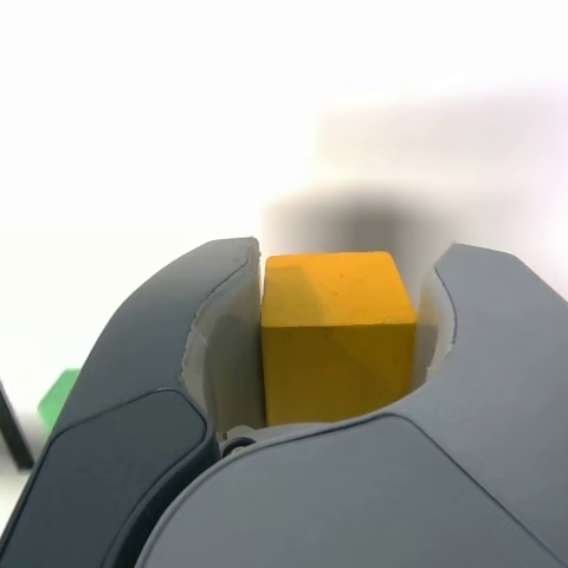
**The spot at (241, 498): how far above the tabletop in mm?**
207 millimetres

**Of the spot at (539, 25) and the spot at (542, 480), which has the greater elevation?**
The spot at (542, 480)

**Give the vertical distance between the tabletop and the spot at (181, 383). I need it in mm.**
186 millimetres

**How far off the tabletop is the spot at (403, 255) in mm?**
0 millimetres

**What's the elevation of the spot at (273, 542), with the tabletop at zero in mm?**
212 millimetres

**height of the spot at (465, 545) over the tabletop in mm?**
212 millimetres

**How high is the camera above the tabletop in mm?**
244 millimetres

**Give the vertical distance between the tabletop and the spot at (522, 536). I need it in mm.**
211 millimetres

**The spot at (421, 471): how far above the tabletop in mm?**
204 millimetres

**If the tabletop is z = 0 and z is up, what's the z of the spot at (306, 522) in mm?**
210 millimetres

